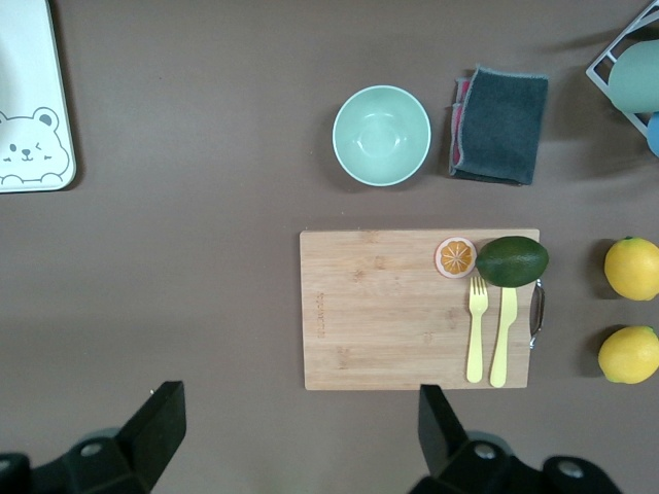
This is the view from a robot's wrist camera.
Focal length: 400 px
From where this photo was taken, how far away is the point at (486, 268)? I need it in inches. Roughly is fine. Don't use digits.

Twenty inches.

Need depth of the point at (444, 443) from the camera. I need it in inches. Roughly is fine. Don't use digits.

Five inches.

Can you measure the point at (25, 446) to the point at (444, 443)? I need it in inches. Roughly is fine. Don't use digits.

Thirty-one inches.

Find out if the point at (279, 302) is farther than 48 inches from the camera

No.

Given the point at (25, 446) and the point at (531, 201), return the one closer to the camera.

The point at (531, 201).

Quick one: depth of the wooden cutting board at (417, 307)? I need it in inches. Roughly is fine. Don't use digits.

Twenty-two inches.

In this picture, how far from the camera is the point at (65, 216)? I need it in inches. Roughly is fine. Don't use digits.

Twenty-two inches.

